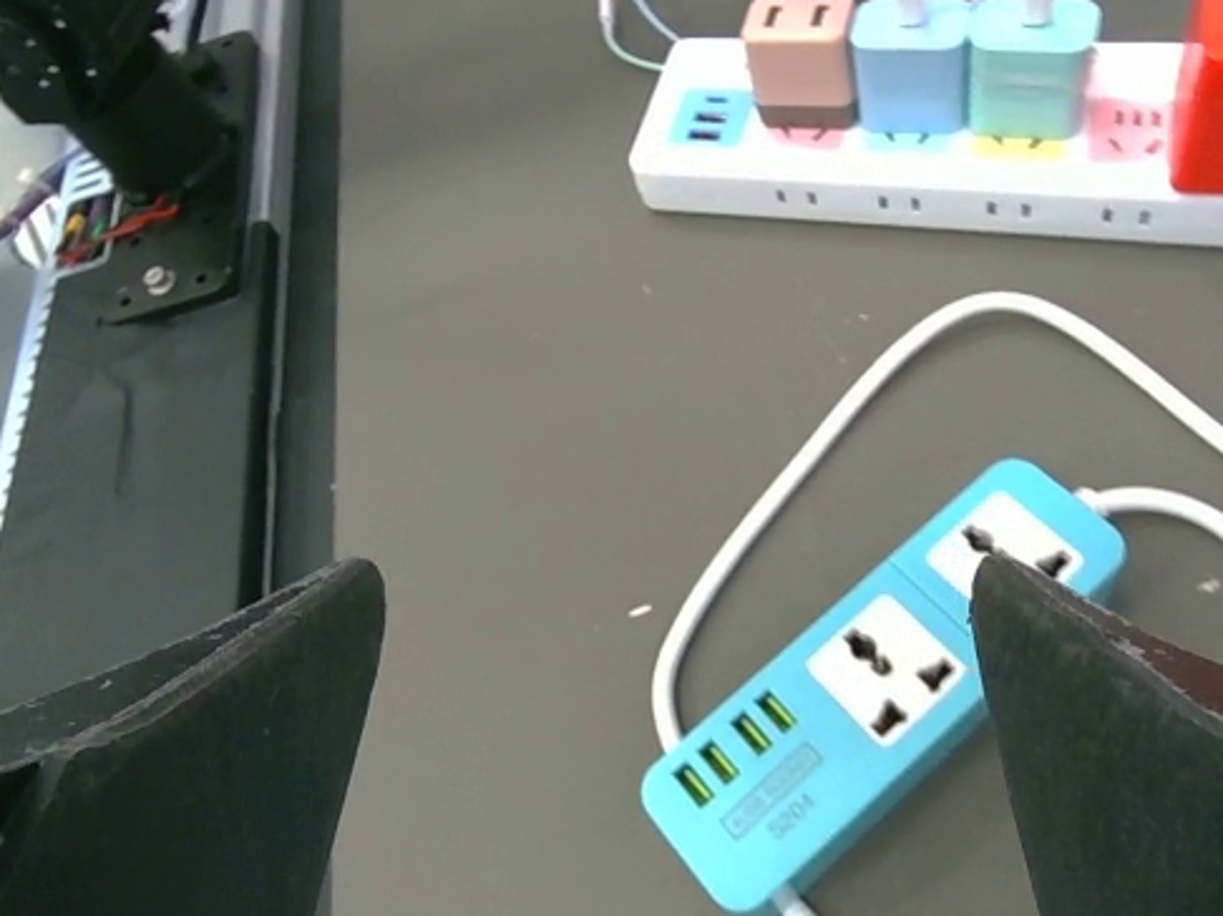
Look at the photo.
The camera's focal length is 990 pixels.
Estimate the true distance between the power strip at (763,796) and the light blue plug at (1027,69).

10.3 inches

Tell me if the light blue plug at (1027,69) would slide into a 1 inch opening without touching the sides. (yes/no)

no

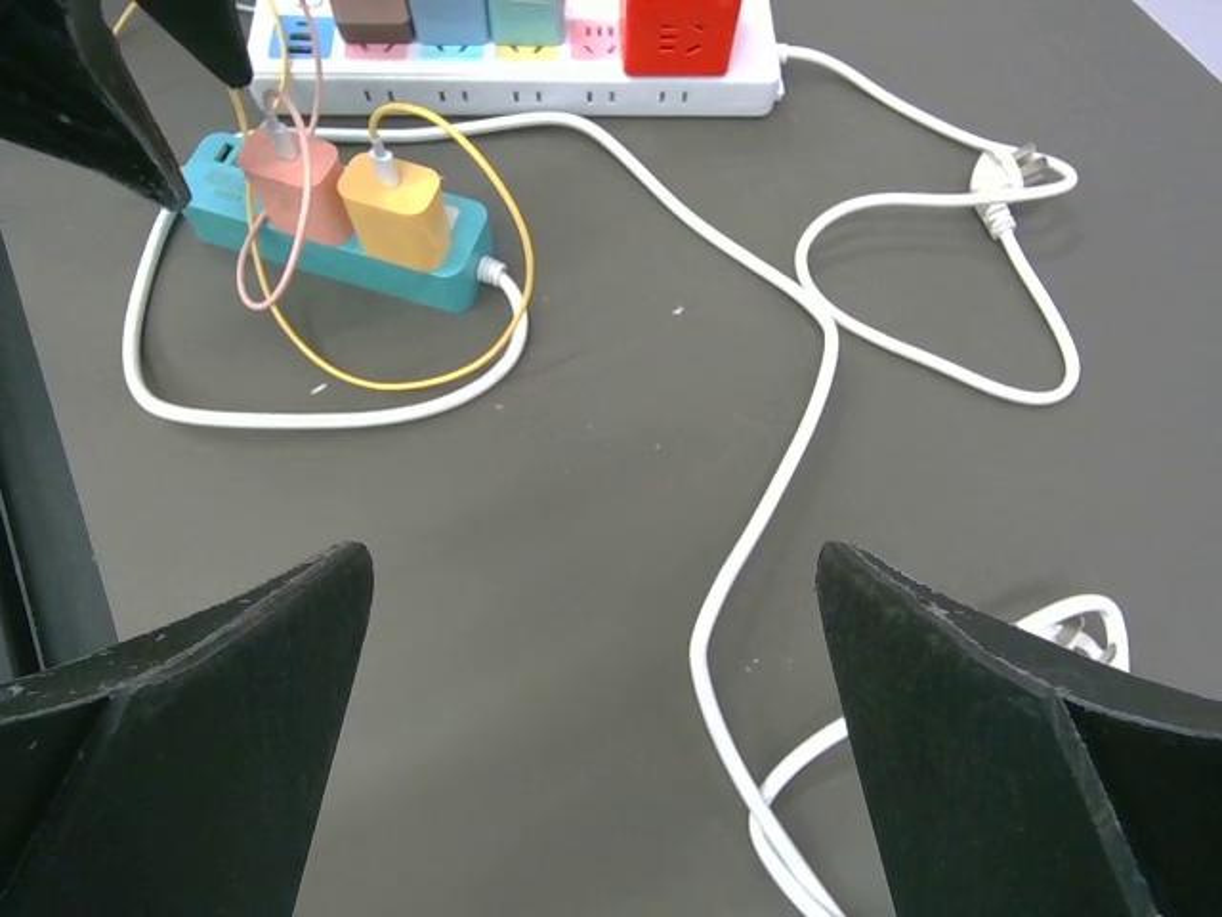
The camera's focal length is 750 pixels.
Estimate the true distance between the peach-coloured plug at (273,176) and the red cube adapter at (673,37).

8.6 inches

